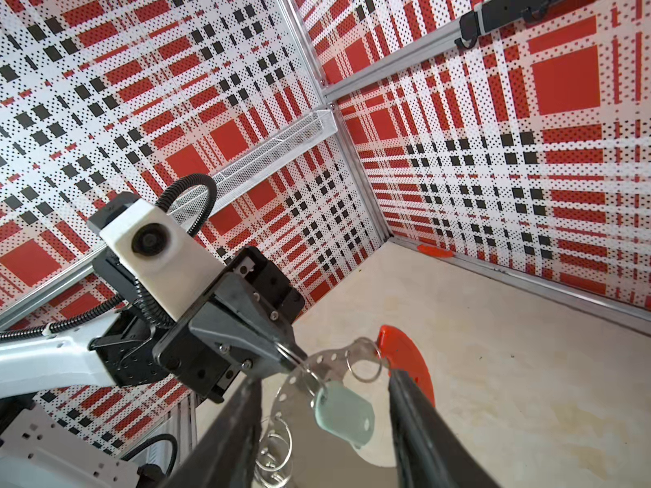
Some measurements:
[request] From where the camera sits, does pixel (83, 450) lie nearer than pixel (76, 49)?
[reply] yes
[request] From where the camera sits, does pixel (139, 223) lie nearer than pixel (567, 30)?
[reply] yes
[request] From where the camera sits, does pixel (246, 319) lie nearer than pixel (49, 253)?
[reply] yes
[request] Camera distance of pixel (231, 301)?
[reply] Roughly 7.2 in from the viewpoint.
